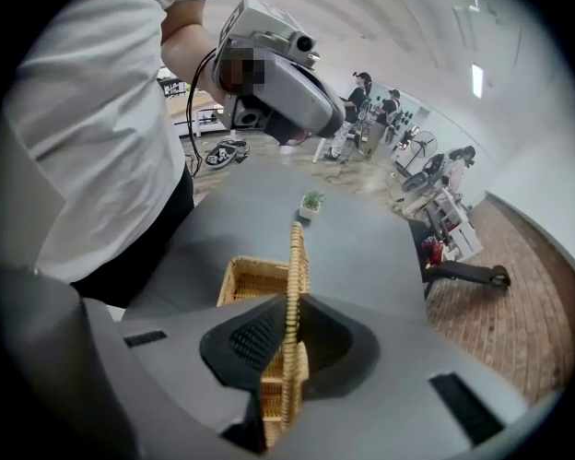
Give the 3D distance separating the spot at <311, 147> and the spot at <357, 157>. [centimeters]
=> 121 centimeters
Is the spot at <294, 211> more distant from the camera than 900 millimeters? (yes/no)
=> no
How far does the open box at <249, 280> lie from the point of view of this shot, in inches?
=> 11 inches
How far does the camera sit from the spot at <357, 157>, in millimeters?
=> 2768 millimeters
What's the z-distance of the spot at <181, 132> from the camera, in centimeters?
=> 178 centimeters
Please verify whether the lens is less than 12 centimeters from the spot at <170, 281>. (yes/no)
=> no
